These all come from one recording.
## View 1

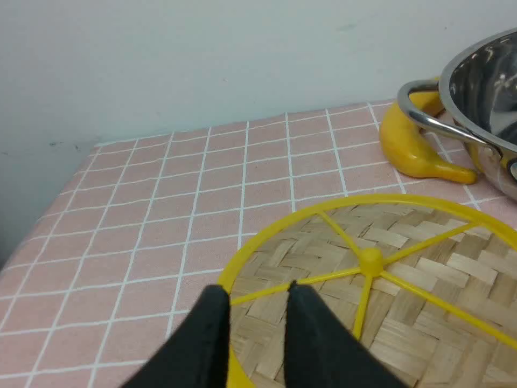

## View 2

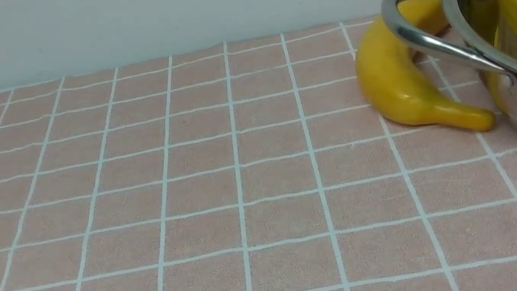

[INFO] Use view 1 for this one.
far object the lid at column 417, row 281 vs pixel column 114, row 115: Pixel column 114, row 115
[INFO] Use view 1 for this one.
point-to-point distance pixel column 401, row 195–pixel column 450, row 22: 22.6 cm
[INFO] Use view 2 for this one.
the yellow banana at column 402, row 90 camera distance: 42.0 cm
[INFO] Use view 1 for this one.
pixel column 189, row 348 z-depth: 8.4 cm
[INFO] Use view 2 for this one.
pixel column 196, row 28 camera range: 56.4 cm
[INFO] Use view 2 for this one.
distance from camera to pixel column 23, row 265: 38.4 cm
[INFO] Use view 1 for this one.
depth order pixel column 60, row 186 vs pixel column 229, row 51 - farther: Pixel column 60, row 186
